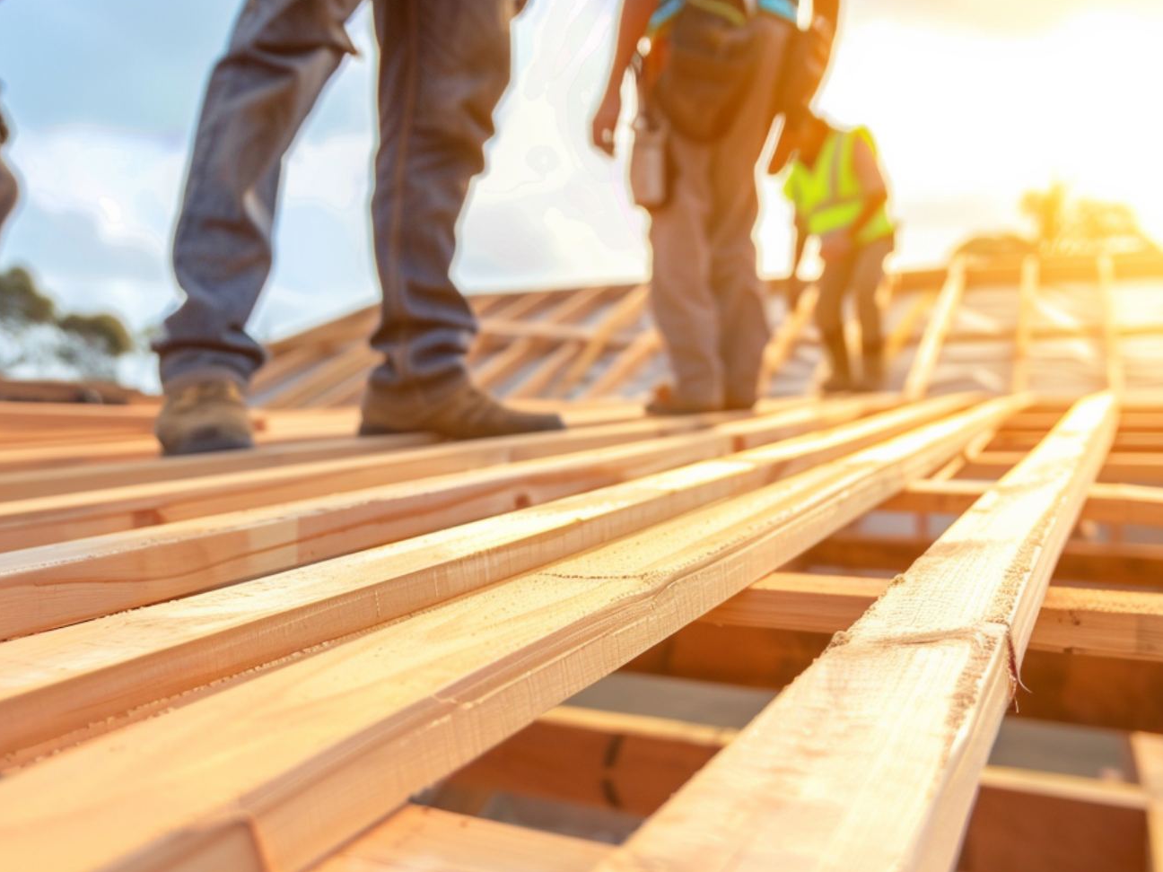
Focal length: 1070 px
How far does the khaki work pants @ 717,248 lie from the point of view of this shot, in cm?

Approx. 282.3 cm

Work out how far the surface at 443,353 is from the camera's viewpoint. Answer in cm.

Approx. 190.8 cm

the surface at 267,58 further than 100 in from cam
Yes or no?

No

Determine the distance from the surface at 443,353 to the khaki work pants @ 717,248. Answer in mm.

Approx. 1191 mm

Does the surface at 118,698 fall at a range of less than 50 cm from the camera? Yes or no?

No

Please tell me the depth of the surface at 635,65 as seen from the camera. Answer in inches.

Approx. 110.3 in

